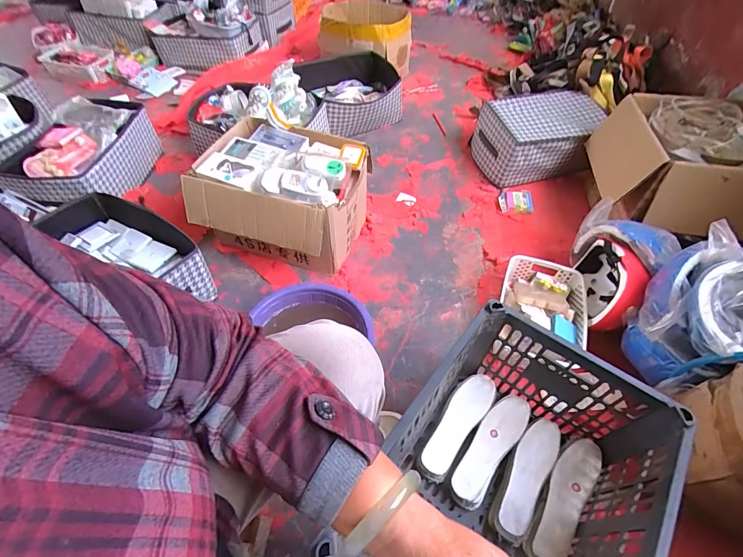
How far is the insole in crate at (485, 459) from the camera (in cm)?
73.6
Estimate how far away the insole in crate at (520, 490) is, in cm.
70.9
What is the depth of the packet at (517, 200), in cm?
126.8
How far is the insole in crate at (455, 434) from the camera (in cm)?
76.9
